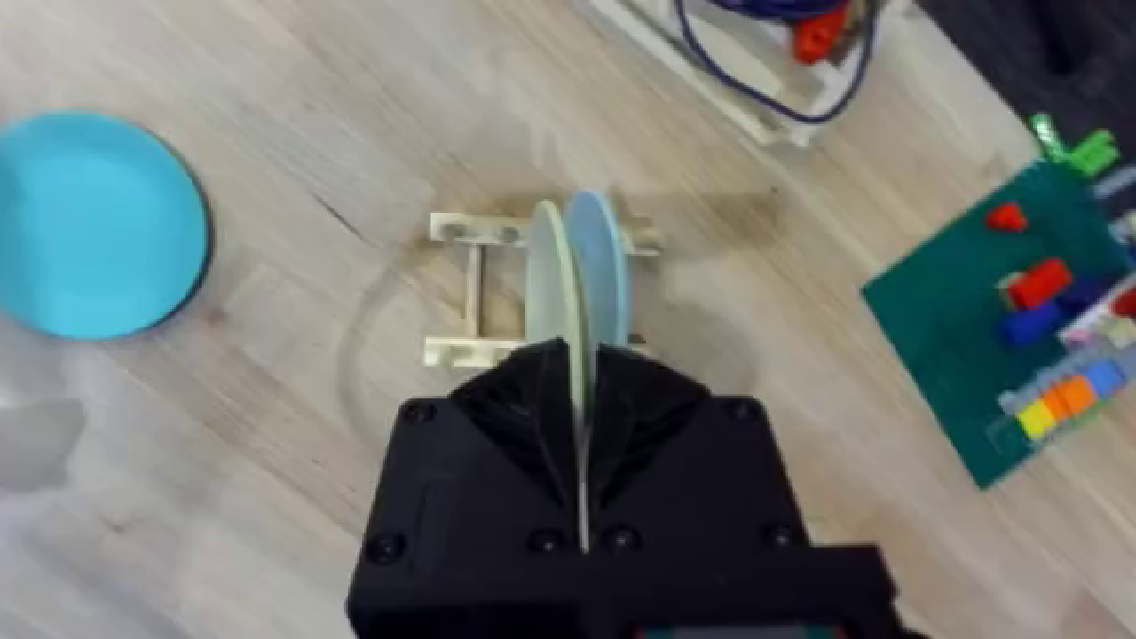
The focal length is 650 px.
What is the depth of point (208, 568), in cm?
36.6
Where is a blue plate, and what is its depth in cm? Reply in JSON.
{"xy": [103, 220], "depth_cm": 33.2}
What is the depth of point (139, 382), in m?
0.35
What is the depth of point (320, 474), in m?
0.37
